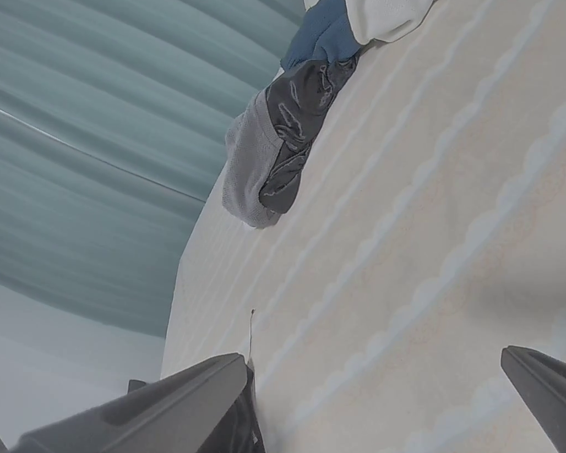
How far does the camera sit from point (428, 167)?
7.9 inches

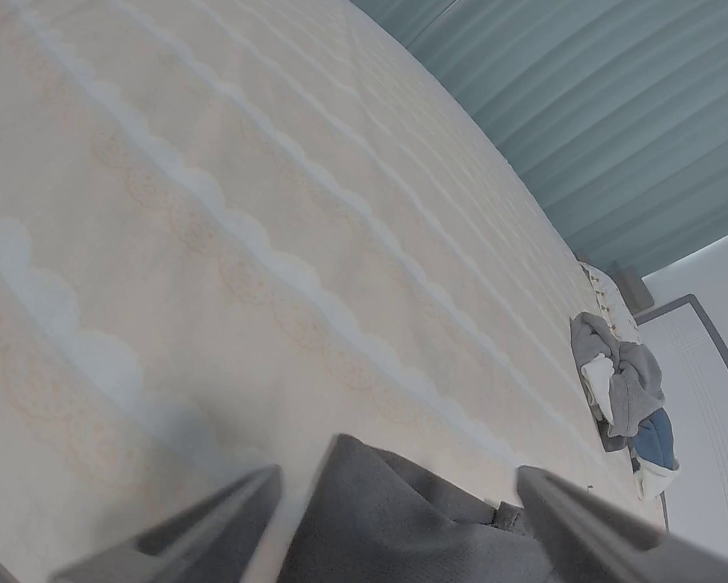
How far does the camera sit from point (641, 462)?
15.9 inches

